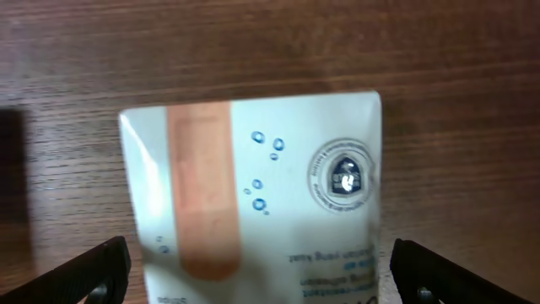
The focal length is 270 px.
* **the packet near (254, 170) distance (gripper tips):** 1.2 in.
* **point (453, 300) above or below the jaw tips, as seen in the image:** Below.
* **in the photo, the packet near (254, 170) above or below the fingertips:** Above.
